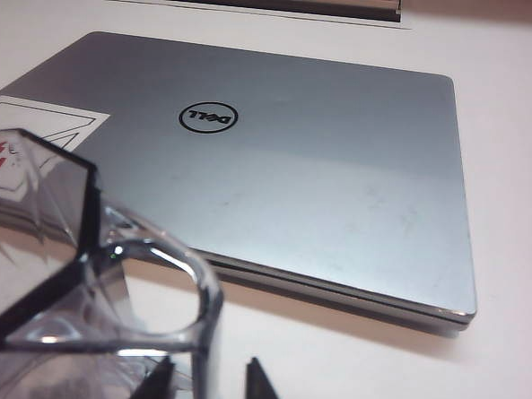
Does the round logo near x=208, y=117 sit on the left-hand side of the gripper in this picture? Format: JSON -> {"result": true}
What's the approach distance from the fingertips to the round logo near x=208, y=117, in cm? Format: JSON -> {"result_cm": 20.8}
